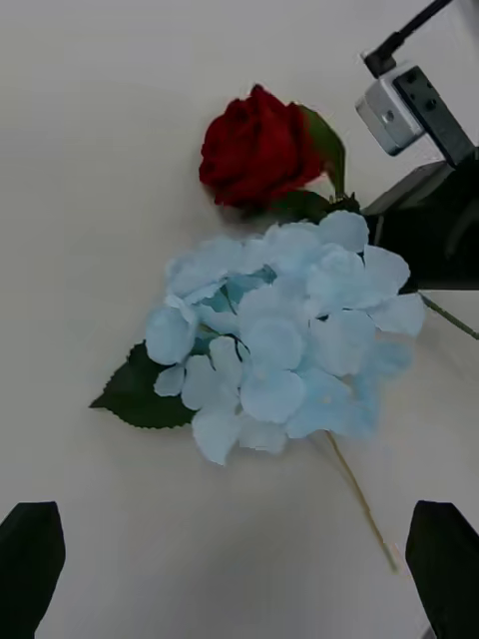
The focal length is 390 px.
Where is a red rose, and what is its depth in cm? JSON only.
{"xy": [256, 150], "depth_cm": 27.1}
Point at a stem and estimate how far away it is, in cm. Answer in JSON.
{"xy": [333, 442], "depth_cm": 30.7}
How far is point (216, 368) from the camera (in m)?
0.218
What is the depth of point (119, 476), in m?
0.242
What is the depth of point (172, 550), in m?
0.246
